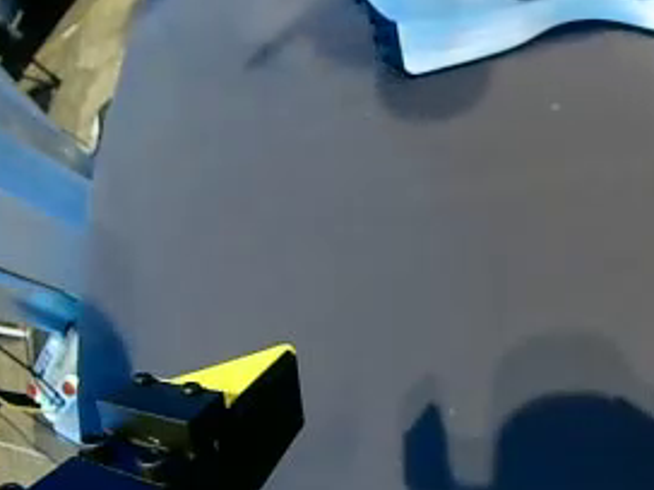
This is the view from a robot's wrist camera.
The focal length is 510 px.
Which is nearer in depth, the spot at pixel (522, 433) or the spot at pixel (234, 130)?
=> the spot at pixel (522, 433)
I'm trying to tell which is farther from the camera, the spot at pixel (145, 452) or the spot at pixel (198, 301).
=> the spot at pixel (198, 301)
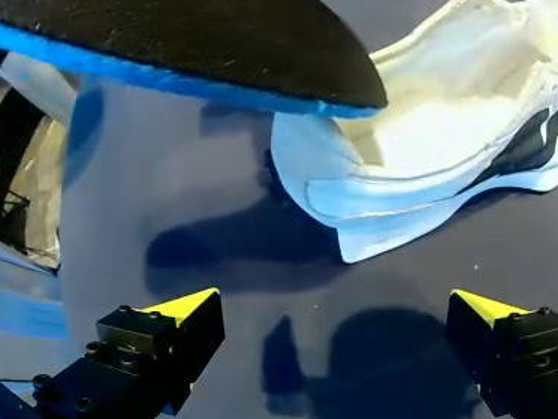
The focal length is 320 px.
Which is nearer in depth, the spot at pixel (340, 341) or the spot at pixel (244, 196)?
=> the spot at pixel (340, 341)
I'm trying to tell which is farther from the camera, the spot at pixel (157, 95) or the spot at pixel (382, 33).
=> the spot at pixel (157, 95)
